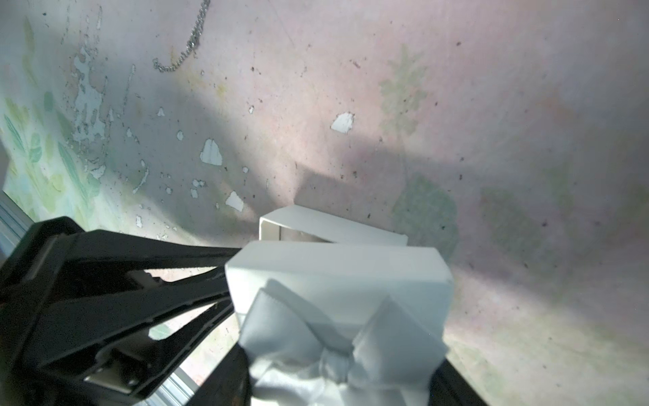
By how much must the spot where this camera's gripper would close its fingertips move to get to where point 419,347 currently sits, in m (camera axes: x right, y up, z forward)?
(0.025, 0.015, -0.032)

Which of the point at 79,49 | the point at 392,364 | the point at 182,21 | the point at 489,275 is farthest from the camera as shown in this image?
the point at 79,49

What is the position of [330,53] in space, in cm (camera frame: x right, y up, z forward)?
(0.1, 7.4, 11.5)

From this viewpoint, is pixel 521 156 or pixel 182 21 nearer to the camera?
pixel 521 156

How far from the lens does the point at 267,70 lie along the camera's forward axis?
131 mm

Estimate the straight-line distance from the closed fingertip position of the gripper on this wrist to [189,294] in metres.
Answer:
0.068

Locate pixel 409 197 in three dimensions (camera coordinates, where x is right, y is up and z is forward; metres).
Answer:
(0.042, 0.006, 0.117)

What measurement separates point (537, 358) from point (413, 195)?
9.6 cm

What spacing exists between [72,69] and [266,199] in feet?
0.730

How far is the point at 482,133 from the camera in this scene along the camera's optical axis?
99 millimetres

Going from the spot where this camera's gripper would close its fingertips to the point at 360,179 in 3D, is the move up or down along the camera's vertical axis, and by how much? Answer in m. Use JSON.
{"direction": "up", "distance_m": 0.066}

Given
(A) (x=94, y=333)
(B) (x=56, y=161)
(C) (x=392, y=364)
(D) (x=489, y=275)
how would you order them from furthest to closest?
(B) (x=56, y=161) > (D) (x=489, y=275) > (A) (x=94, y=333) > (C) (x=392, y=364)

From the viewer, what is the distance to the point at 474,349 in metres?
0.123

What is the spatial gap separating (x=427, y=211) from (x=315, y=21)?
0.345 ft

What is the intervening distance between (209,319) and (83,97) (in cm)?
23.4

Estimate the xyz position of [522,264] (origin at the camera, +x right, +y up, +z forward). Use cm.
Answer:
(8.9, -2.3, 10.5)

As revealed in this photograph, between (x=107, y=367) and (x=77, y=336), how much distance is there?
25 millimetres

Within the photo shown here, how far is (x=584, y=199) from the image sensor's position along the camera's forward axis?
9.1 centimetres

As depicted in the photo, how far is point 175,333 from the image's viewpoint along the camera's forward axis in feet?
0.411

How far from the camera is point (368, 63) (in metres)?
0.109

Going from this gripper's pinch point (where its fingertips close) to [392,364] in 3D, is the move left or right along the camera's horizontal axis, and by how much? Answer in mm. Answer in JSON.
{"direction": "right", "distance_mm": 18}

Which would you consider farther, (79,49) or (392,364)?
(79,49)

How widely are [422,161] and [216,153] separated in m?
0.135

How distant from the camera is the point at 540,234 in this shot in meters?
0.099

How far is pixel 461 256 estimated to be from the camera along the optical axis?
0.114m

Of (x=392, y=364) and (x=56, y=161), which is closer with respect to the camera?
(x=392, y=364)

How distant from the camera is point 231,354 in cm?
8.0
